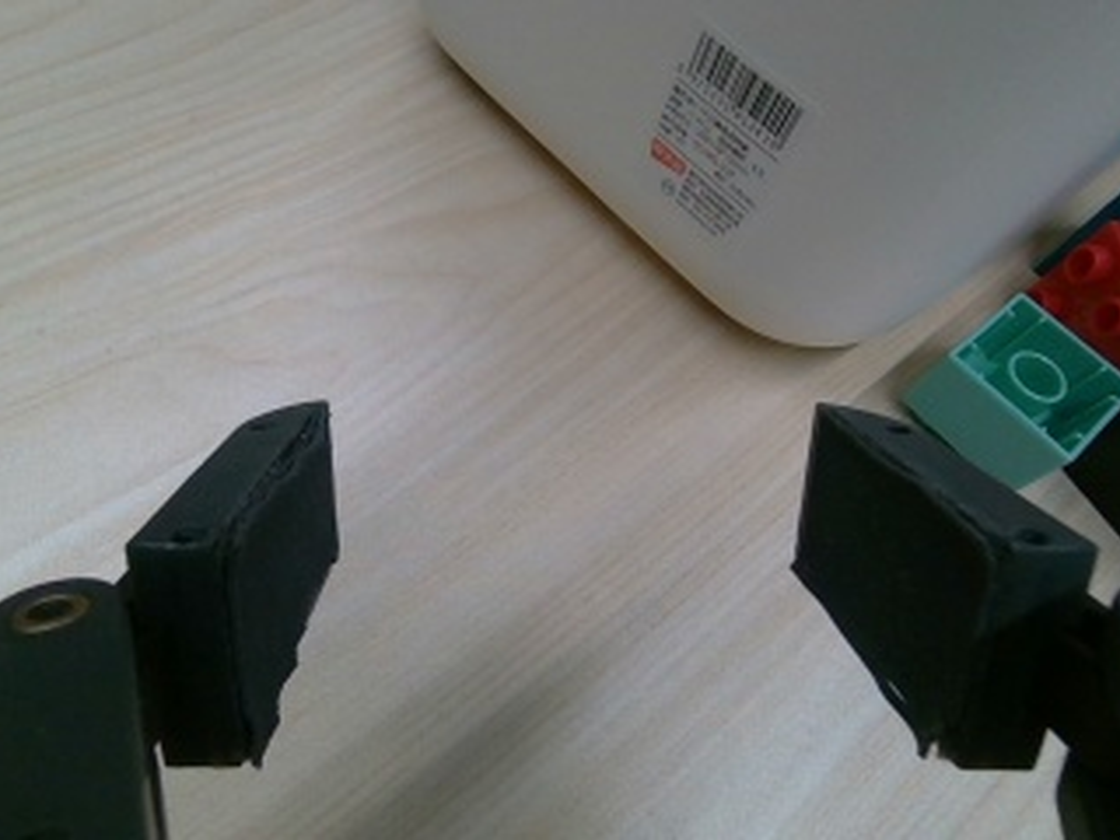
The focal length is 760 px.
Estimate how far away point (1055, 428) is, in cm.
16.7
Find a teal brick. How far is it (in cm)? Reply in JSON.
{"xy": [1020, 393], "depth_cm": 16.3}
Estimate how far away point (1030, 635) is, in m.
0.067
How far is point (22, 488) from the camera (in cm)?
14.5
